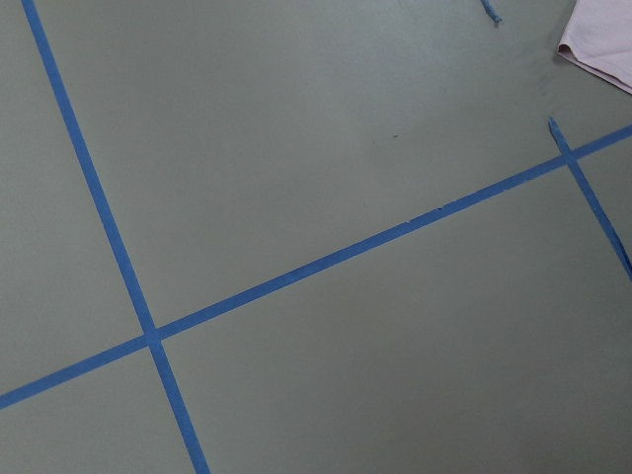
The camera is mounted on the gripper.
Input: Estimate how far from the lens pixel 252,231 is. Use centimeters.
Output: around 39 centimetres
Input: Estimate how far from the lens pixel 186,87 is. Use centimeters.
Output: around 41 centimetres
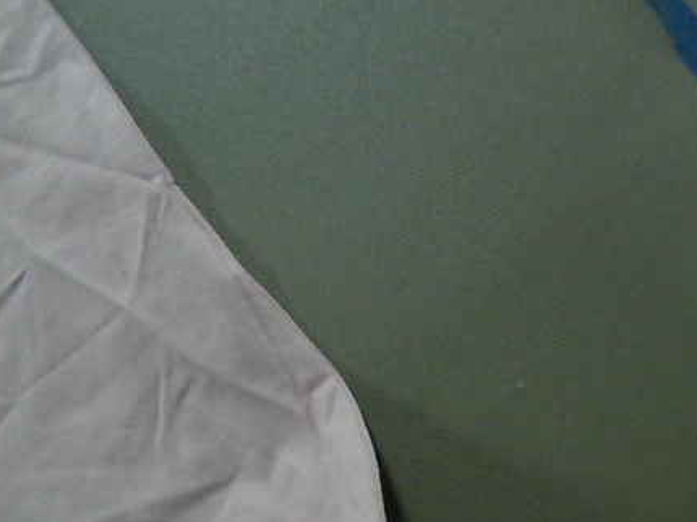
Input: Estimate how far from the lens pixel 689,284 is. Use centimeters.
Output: around 19 centimetres
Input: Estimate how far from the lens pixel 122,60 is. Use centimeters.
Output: around 21 centimetres
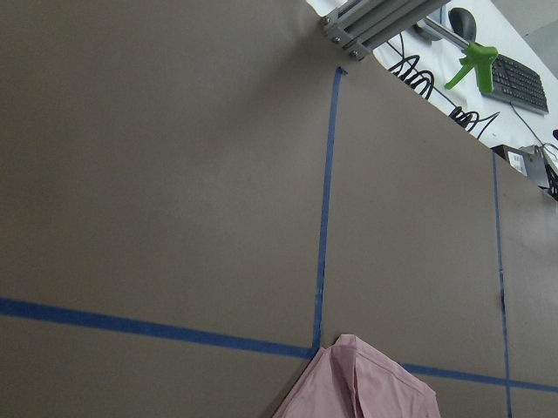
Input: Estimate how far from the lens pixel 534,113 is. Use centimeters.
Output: around 119 centimetres
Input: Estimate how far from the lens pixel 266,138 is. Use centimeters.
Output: around 41 centimetres
